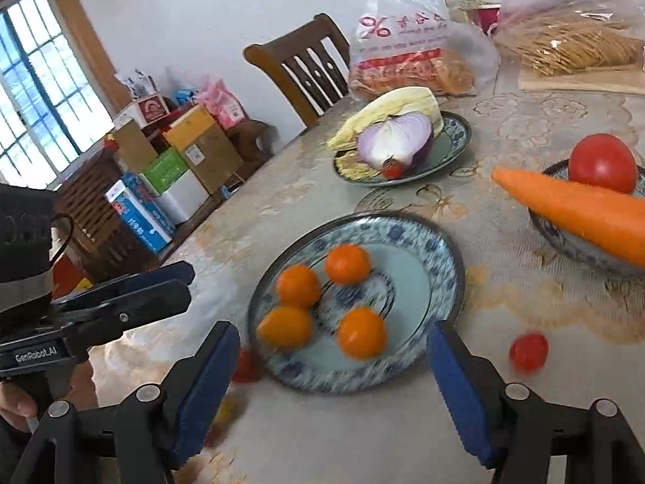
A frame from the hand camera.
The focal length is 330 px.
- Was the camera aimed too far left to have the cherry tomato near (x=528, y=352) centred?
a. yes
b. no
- a.
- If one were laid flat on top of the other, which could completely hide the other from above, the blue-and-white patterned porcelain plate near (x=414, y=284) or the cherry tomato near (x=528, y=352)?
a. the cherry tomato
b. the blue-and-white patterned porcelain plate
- b.
